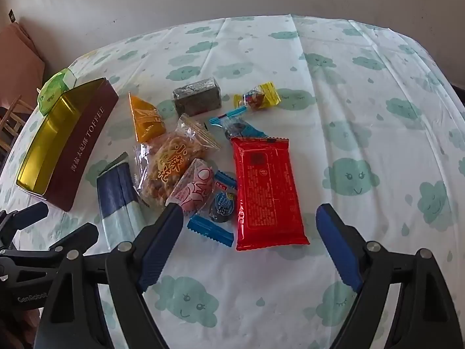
I'm wondering whether the red pack is less wide than 0.025 m.
Answer:
No.
